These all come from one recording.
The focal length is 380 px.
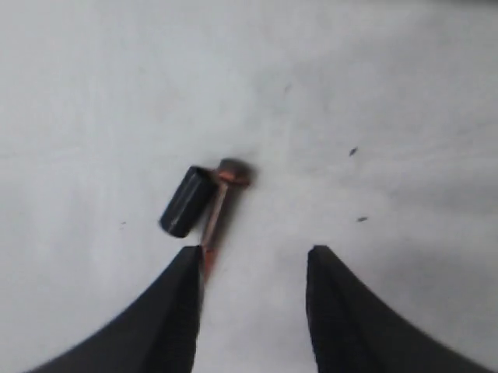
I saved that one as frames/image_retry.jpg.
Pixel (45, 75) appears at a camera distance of 9 in.
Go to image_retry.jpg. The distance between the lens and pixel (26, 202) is 10 in.
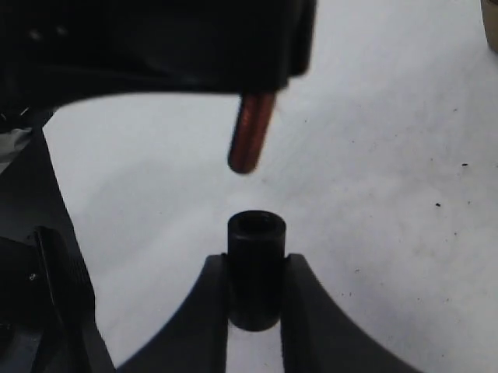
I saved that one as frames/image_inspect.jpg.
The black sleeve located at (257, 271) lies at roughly 4 in from the camera.
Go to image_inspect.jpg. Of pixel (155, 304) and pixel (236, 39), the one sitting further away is pixel (155, 304).
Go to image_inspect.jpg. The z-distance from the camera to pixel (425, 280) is 9 in.
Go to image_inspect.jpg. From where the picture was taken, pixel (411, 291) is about 9 in away.
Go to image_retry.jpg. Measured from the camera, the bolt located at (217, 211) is 8 in away.
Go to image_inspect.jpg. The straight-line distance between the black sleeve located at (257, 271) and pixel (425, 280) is 7 in.
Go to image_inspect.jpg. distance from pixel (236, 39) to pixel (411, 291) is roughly 8 in
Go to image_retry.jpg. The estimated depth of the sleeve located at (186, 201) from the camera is 8 in.
